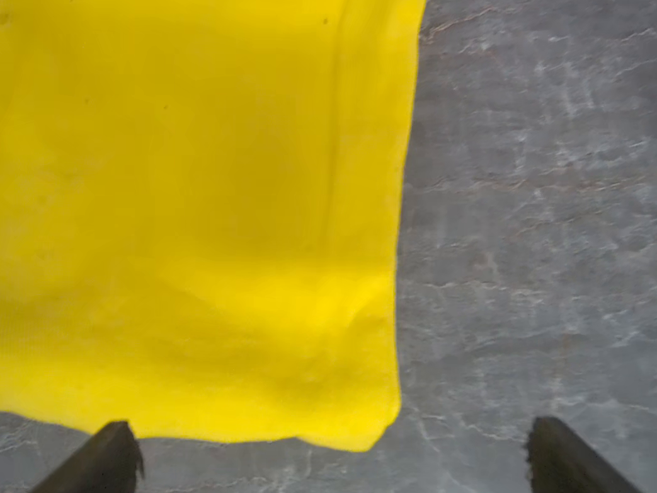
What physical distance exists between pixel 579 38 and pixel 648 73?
0.045m

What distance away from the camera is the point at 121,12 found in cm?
22.8

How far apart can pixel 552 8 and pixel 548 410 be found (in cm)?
22.4

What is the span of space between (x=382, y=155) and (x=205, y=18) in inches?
5.13

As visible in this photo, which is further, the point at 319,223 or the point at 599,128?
the point at 599,128

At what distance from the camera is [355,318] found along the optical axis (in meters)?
0.205

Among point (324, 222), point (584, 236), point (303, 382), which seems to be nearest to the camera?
point (303, 382)

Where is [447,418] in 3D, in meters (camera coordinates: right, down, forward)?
(0.061, 0.081, 0.229)

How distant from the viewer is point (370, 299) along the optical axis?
0.207 metres

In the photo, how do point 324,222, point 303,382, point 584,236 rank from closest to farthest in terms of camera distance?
point 303,382, point 324,222, point 584,236

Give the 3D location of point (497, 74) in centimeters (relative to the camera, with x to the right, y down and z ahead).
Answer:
(10.4, -9.9, 25.5)

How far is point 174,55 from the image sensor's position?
0.769 feet

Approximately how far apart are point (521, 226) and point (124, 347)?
210 mm

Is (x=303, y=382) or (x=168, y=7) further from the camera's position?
(x=168, y=7)

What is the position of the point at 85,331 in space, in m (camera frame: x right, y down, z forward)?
(-0.102, 0.033, 0.179)

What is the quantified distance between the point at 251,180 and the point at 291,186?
0.022 m

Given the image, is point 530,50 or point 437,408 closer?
point 437,408

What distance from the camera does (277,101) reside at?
0.775 feet

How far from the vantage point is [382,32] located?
0.761 ft

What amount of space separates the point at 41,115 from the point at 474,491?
28.2 centimetres

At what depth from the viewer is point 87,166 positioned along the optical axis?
0.694 feet

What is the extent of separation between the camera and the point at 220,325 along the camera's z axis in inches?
7.74

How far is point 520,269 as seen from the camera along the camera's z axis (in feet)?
0.783
